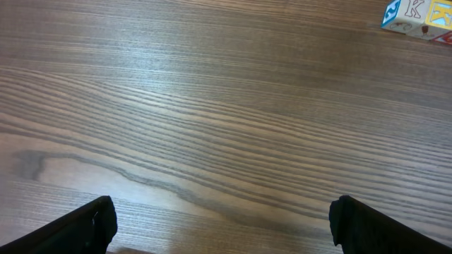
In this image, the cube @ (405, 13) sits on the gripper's right.
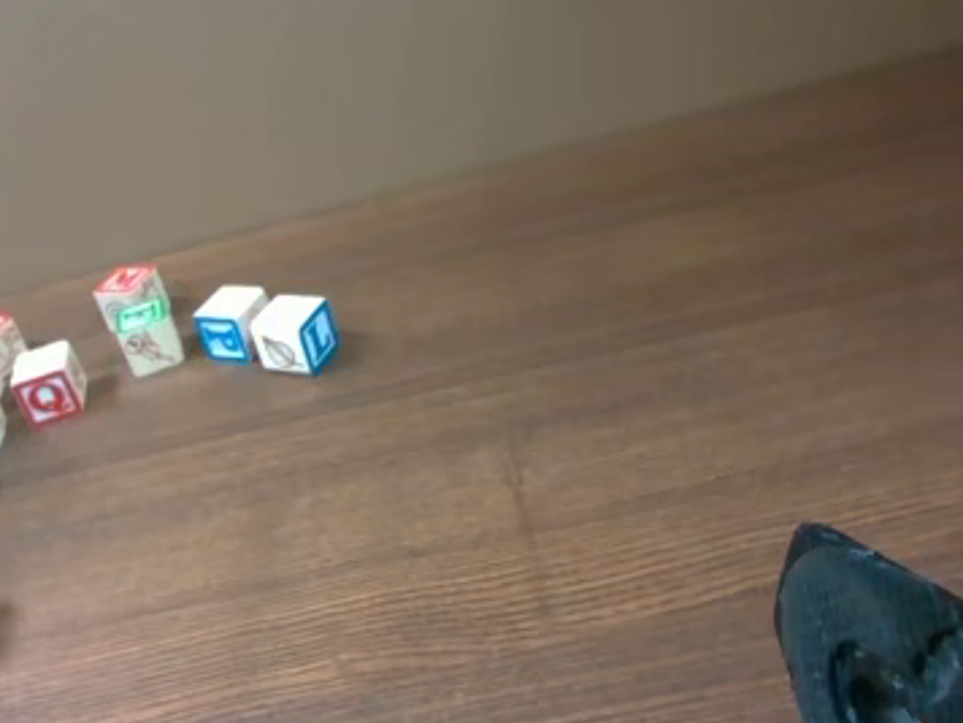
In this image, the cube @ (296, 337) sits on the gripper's left.
